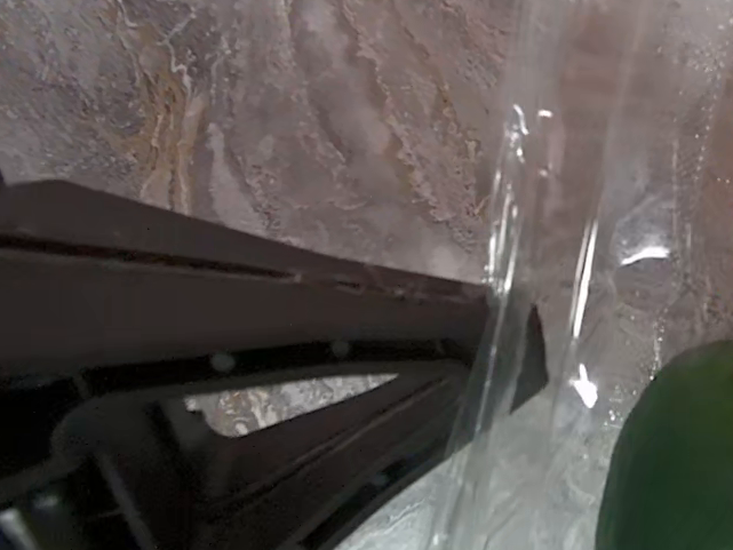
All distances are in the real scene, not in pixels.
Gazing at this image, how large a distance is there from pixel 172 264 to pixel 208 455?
1.65 inches

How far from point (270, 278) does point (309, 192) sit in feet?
0.45

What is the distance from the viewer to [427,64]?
243 millimetres

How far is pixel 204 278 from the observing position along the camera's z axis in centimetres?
12.2

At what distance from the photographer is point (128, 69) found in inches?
11.55

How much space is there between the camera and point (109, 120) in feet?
0.97

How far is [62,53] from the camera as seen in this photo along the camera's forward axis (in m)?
0.31

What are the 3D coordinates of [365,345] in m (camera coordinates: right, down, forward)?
(0.001, 0.010, 0.124)

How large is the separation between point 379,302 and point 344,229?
130 millimetres

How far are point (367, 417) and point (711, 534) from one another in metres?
0.06

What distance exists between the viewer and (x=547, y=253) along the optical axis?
22.1cm

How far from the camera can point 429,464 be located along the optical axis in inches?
5.31

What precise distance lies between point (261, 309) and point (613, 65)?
140mm

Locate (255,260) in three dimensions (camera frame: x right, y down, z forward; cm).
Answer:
(-1.5, -0.2, 12.8)

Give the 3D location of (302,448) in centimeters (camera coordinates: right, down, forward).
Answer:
(-0.9, 2.7, 14.7)

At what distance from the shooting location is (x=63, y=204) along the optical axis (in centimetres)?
13.7

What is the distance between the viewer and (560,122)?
0.22 metres
